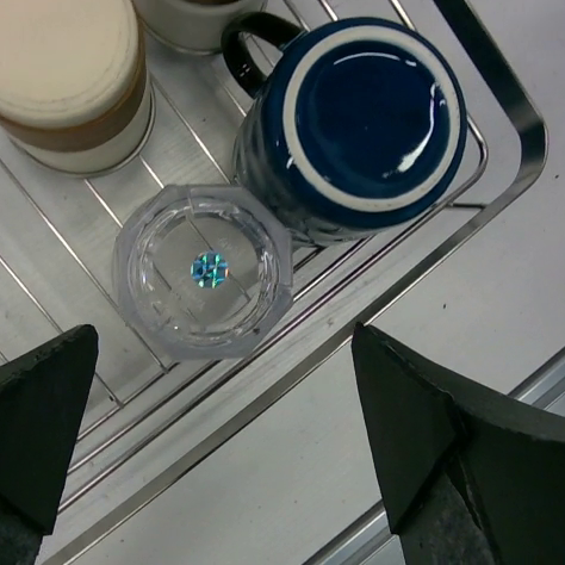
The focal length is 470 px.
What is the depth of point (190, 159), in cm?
27.1
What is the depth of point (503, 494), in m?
0.07
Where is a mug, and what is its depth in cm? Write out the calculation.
Position in the image: (351, 141)
Endpoints: (338, 20), (359, 237)
Apparent span = √((359 − 338)² + (237 − 20)²) = 218 px
Physical span ≈ 8.1 cm
Distance = focal length × physical span / apparent span = 470 × 8.1 / 218 = 17.5 cm
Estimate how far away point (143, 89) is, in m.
0.20
